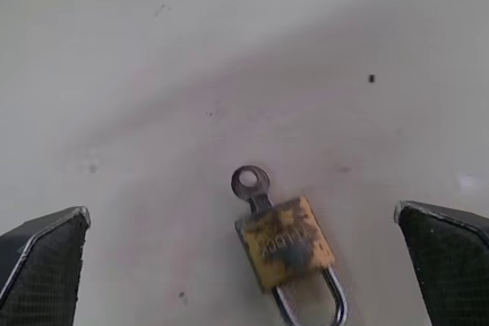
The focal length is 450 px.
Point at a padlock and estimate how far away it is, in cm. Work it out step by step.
Location: (286, 247)
Opposite edges: (252, 267), (322, 234)
Span in pixels = √((322 - 252)² + (267 - 234)²) = 77 px
True span ≈ 2.2 cm
Depth = focal length × true span / span in pixels = 450 × 2.2 / 77 = 12.9 cm
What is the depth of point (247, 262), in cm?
13.6
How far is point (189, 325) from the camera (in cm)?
12.9
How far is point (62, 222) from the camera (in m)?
0.09
